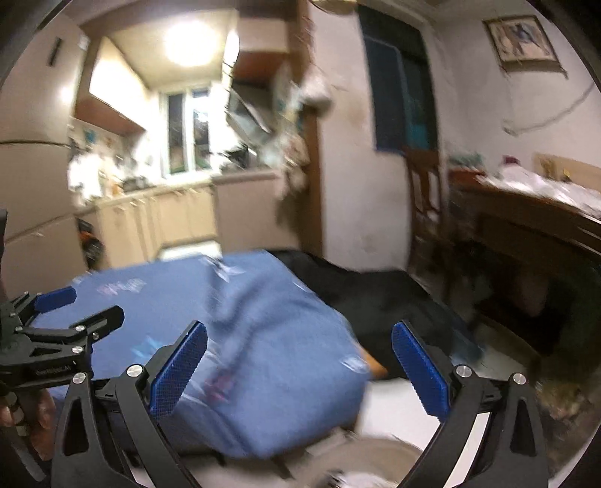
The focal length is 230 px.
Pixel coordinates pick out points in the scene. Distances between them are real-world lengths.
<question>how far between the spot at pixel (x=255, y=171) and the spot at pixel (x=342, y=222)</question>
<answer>Roughly 23.6 inches</answer>
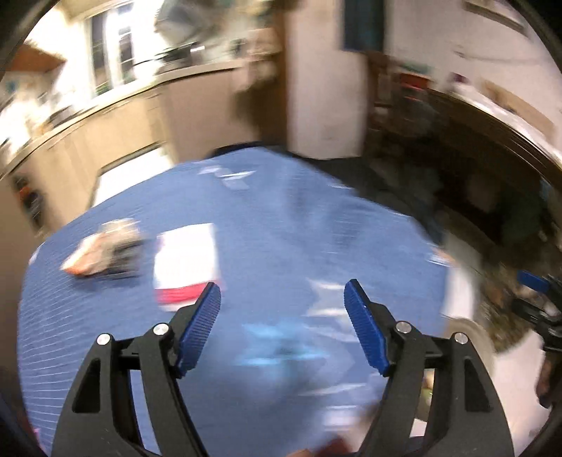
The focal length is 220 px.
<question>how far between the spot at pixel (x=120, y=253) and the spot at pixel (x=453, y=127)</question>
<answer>Roughly 51.8 inches</answer>
